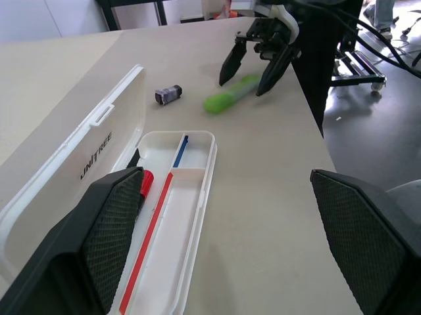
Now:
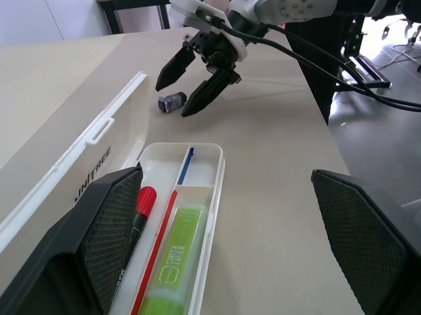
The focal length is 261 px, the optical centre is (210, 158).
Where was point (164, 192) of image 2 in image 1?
[161, 175]
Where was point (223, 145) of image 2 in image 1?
[216, 133]
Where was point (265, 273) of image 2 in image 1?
[250, 242]
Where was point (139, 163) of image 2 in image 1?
[137, 149]
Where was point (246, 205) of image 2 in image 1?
[235, 186]
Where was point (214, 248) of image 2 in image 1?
[206, 223]
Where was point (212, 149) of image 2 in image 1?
[204, 137]
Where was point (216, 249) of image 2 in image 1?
[207, 223]
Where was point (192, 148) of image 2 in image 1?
[186, 136]
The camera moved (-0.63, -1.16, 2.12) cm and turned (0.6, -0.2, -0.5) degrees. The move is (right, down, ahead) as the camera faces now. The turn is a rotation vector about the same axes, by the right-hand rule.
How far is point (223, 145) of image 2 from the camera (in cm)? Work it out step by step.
Same point in image 1: (216, 133)
Lens distortion: small
With the camera's turn undone = (216, 133) rotated by (-0.6, 0.2, 0.5) degrees = (217, 136)
Parallax in y = 136 - 145 = -9 px, too small to triangulate
Depth: about 29.0 cm
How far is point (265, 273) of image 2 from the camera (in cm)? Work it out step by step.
Same point in image 1: (250, 242)
Lens distortion: small
With the camera's turn undone = (250, 242) rotated by (-0.6, 0.2, 0.5) degrees = (250, 245)
Parallax in y = 245 - 273 = -28 px
Pixels from centre = 245 - 158 = 87 px
Depth = (focal length * move down - pixels from centre * move ahead) / parallax = (261 * (-1.16) - 87 * 2.12) / (-28) = (-302.76 - 184.44) / (-28) = -487.2 / (-28) = 17.4 cm
